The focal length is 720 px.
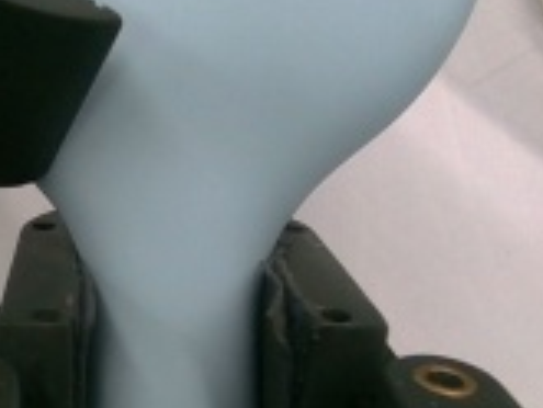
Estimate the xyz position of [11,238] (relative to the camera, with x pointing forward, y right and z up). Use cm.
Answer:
(18.9, -7.2, -0.9)

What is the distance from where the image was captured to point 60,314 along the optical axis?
0.234 feet

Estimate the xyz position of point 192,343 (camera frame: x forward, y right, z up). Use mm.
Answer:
(82, -9, -16)

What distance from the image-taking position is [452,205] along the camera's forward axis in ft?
0.746

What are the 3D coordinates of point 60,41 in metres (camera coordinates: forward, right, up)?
(0.064, -0.019, 0.015)

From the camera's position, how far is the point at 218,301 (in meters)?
0.083

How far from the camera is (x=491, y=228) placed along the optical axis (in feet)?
0.739

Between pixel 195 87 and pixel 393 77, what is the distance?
1.9 centimetres

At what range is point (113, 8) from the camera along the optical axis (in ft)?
0.213

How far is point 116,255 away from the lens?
0.076 meters

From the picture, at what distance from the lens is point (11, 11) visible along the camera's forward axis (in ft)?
0.191

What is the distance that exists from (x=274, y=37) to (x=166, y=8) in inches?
0.40

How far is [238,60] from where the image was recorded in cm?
6.8

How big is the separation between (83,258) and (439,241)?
0.155m

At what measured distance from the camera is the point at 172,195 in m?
0.072
